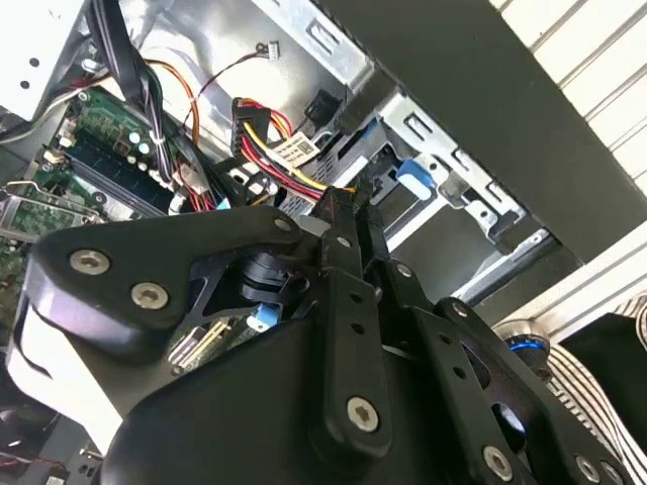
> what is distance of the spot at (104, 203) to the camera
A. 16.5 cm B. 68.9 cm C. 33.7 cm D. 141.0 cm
C. 33.7 cm
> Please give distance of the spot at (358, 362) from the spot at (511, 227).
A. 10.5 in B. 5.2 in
B. 5.2 in
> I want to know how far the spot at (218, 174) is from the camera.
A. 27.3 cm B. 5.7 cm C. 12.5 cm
A. 27.3 cm
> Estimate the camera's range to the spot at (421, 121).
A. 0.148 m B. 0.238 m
A. 0.148 m
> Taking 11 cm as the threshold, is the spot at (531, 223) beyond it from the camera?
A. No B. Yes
B. Yes
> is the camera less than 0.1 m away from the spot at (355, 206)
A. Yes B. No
B. No
